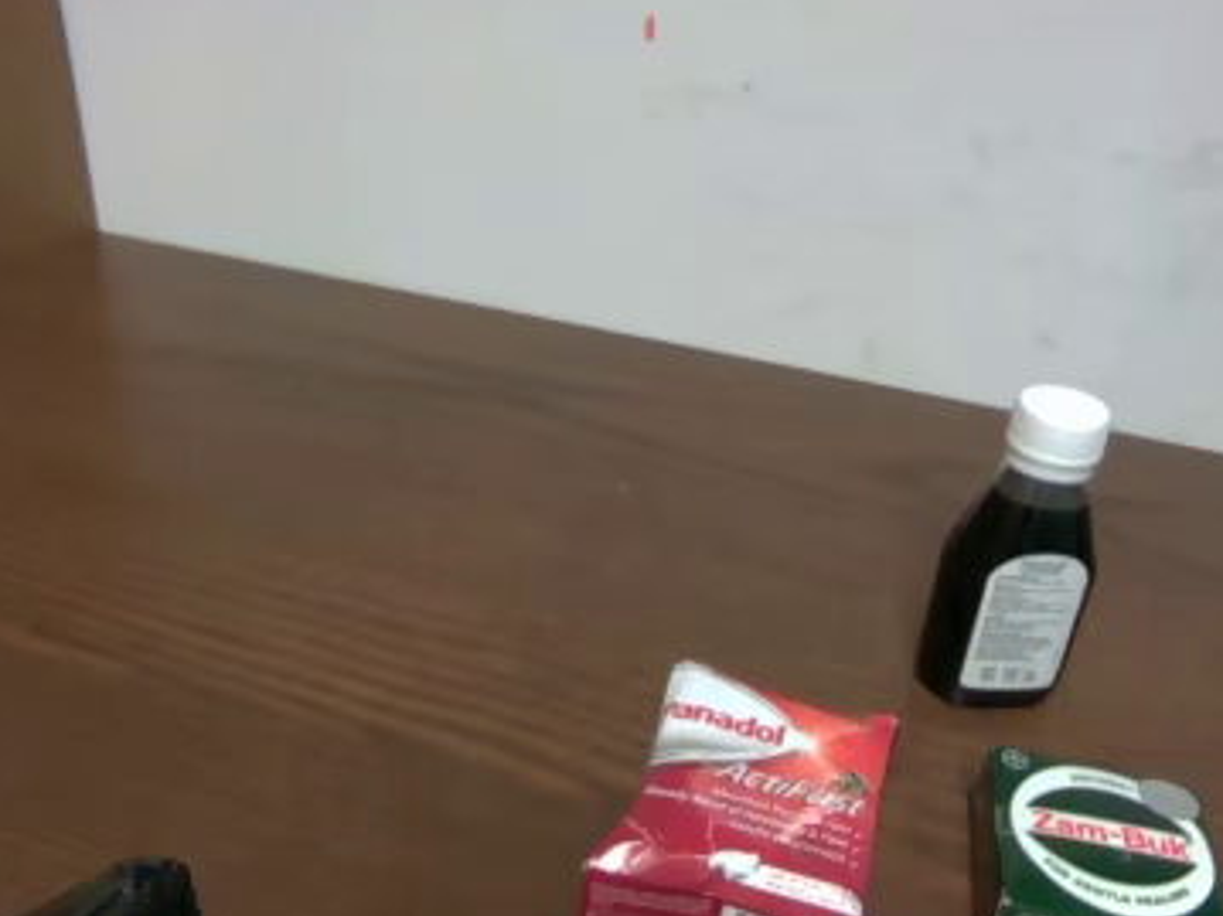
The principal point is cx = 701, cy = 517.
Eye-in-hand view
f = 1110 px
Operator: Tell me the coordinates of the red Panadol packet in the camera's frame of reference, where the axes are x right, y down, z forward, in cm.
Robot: (0.6, 8.5, 26.7)
